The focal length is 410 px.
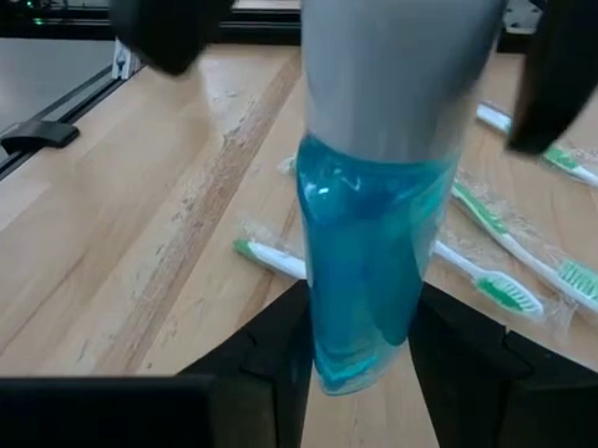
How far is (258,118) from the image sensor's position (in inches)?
13.71

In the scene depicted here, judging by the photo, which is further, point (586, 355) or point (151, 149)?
point (151, 149)

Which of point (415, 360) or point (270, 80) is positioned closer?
point (415, 360)

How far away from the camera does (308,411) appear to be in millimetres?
165

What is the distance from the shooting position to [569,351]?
0.173m

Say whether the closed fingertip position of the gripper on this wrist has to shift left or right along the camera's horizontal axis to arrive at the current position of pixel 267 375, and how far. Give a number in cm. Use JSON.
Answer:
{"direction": "left", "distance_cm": 2.1}

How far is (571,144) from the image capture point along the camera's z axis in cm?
28.8

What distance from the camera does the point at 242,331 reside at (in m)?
0.074

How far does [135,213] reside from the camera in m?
0.267

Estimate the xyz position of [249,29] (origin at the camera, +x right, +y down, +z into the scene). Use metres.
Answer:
(-0.057, -0.230, 0.476)

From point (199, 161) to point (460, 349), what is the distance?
0.268 meters

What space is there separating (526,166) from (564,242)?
0.074 meters

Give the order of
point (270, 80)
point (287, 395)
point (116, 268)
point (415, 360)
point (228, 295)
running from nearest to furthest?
point (287, 395) < point (415, 360) < point (228, 295) < point (116, 268) < point (270, 80)

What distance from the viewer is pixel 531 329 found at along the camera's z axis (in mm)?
183

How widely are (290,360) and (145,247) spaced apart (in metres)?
0.196

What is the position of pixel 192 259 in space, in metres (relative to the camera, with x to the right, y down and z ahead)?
(-0.061, 0.020, 0.233)

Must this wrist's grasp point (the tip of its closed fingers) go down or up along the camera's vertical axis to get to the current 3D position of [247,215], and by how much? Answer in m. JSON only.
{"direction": "up", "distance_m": 0.024}

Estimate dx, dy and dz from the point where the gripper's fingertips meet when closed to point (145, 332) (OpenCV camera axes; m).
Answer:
(-0.091, 0.034, 0.091)

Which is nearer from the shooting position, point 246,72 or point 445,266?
point 445,266

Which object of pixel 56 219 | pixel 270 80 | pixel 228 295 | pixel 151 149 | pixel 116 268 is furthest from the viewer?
pixel 270 80

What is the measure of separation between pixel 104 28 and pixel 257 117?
31.0 centimetres

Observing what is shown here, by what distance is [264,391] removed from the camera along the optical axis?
0.179 ft

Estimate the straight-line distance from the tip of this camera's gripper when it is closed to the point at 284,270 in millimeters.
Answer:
112

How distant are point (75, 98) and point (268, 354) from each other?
422 mm

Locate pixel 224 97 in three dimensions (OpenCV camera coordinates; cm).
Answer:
(-6.9, -11.9, 38.3)

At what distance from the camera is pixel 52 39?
21.47 inches
